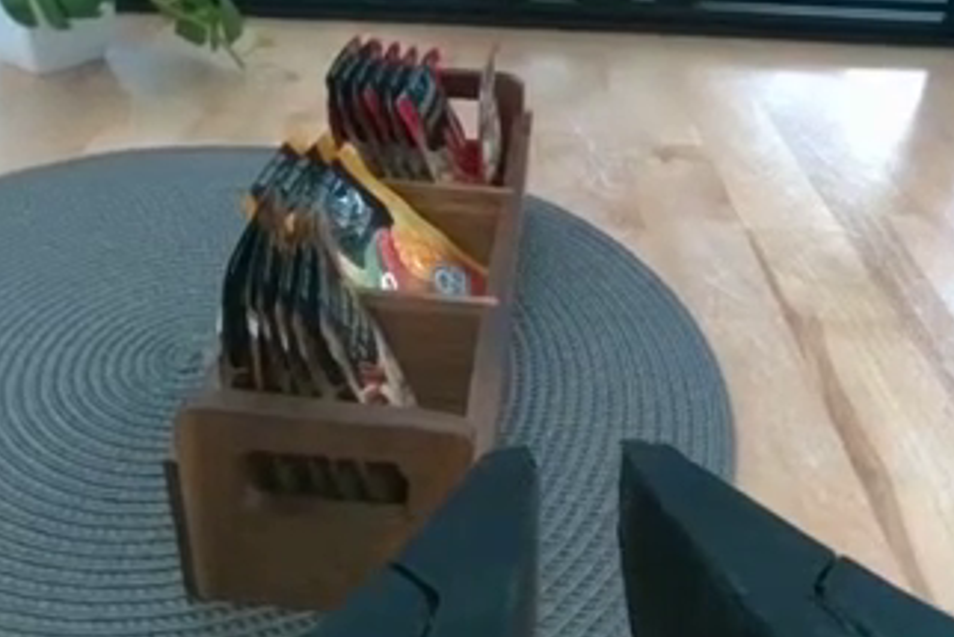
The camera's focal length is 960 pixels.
the tray seen at (327, 484) depth value:
23.4 cm.
gripper lateral delta to the tray seen at (327, 484):
4.8 cm to the left.
